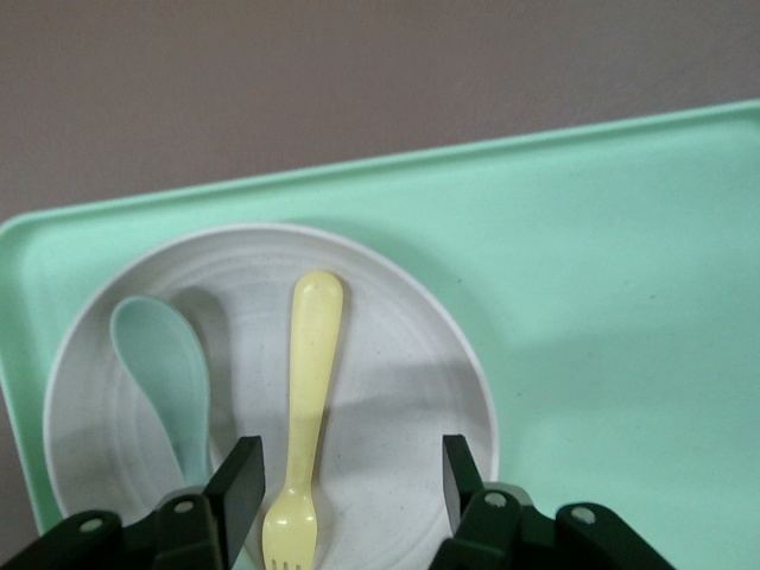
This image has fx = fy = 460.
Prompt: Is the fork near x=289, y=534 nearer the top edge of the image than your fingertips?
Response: No.

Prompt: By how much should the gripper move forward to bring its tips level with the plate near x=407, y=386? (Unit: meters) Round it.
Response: About 0.05 m along the axis.

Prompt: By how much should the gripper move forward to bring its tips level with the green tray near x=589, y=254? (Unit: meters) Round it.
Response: About 0.05 m along the axis.

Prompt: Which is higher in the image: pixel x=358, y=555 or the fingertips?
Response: The fingertips are higher in the image.

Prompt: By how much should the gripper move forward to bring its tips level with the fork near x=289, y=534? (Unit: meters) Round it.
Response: About 0.04 m along the axis.

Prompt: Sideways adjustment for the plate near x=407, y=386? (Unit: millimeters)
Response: Just about 23 mm to the right.

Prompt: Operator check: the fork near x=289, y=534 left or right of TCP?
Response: Left, no doubt.

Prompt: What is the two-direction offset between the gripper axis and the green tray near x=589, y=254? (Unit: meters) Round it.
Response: The in-plane displacement from the gripper axis to the green tray near x=589, y=254 amounts to 0.10 m to the right and 0.07 m up.

